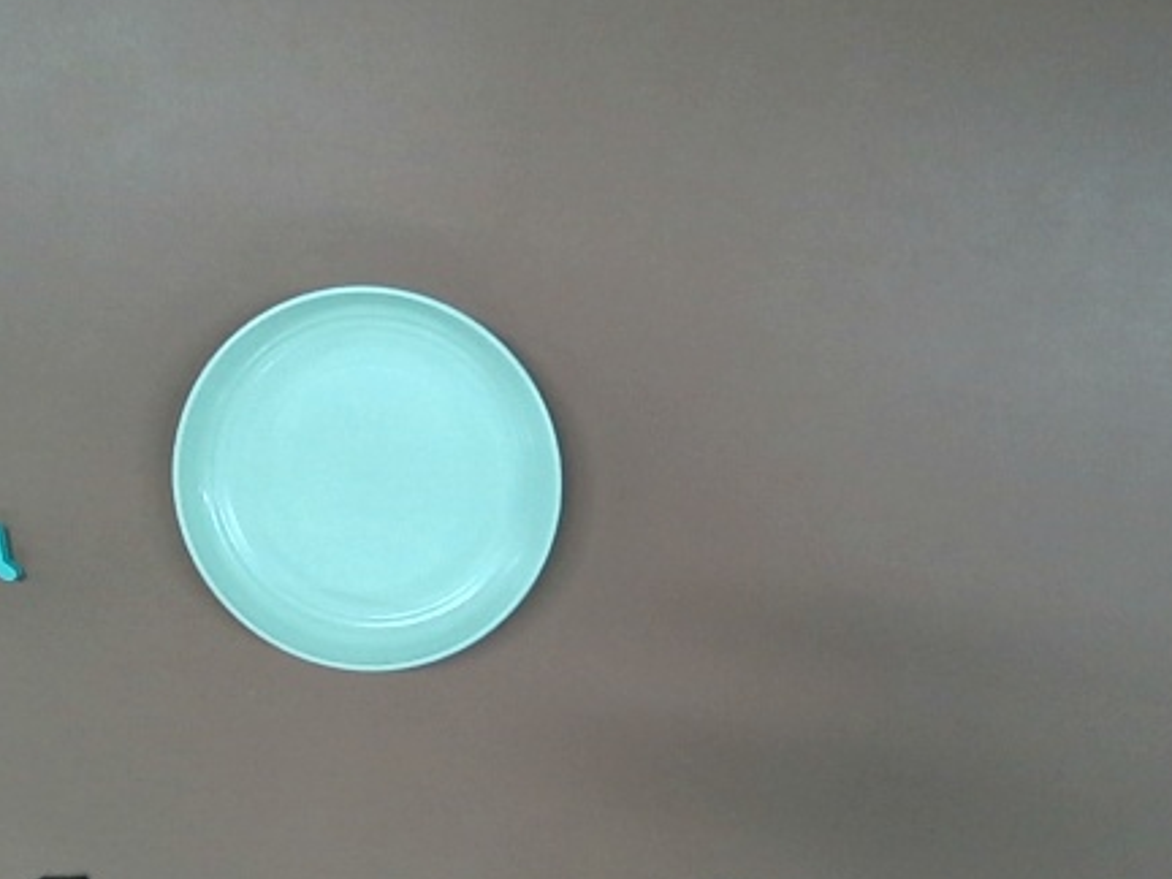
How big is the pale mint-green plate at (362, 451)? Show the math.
Physical span: about 19.8 cm
Edges: (174, 478), (560, 478)
Apparent span = 560 - 174 = 386 px
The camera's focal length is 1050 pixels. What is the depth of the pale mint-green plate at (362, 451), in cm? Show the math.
Distance = focal length * physical span / apparent span = 1050 * 19.8 / 386 = 53.9 cm
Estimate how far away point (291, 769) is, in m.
0.597
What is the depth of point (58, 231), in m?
0.539
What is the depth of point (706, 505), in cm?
56.0
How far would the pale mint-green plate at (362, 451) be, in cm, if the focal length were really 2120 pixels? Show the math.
Distance = focal length * physical span / apparent span = 2120 * 19.8 / 386 = 108.7 cm
